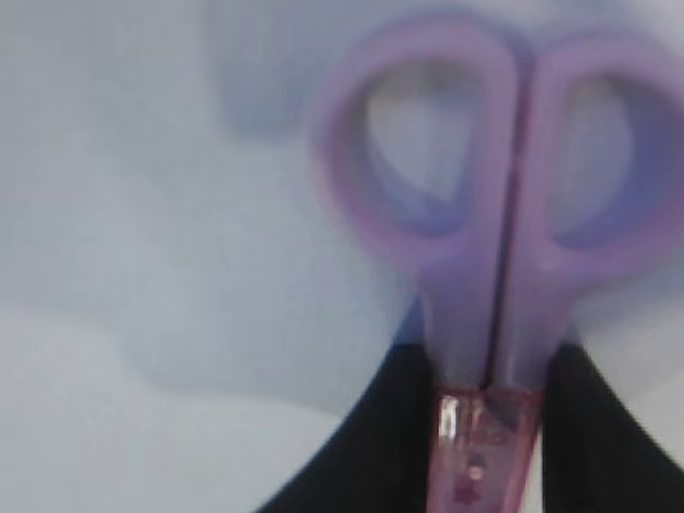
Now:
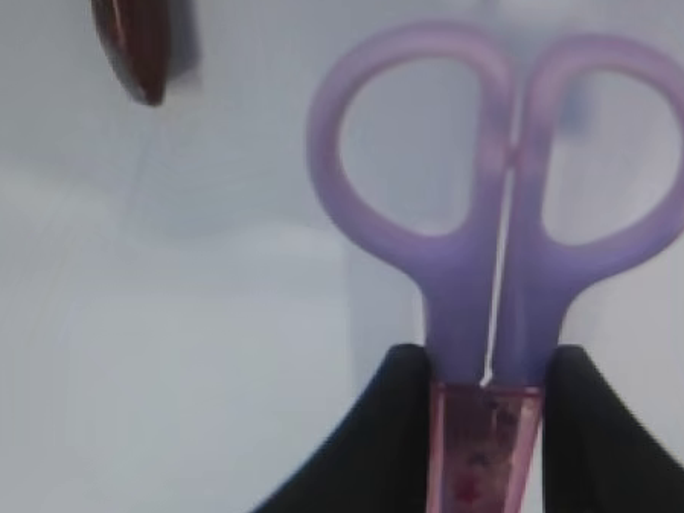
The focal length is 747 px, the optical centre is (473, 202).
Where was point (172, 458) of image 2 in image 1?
[95, 365]
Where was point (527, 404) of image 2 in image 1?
moved
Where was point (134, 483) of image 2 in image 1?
[41, 398]
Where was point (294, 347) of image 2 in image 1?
[280, 198]
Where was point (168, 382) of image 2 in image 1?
[69, 249]
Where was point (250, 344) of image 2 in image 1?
[203, 190]
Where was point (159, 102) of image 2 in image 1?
out of view
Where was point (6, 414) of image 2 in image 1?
out of view
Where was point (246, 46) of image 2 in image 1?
out of view
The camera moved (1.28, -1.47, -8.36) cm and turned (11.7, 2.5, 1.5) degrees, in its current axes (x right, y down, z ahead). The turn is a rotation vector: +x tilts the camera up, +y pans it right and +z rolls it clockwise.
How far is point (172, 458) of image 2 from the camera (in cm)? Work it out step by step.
Same point in image 1: (95, 365)
Lens distortion: small
With the camera's turn undone = (95, 365) rotated by (-11.7, -2.5, -1.5) degrees = (31, 553)
Disparity in x = 31 - 172 = -141 px
Pixels from centre = 31 - 473 = -442 px
Depth = (focal length * move right - pixels from centre * move ahead) / disparity = (747 * 1.28 - (-442) * (-8.36)) / (-141) = (956.16 - 3695.12) / (-141) = -2738.96 / (-141) = 19.4 cm
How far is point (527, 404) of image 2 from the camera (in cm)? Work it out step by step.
Same point in image 1: it moved, so can't triangulate
Depth ≈ 11.5 cm
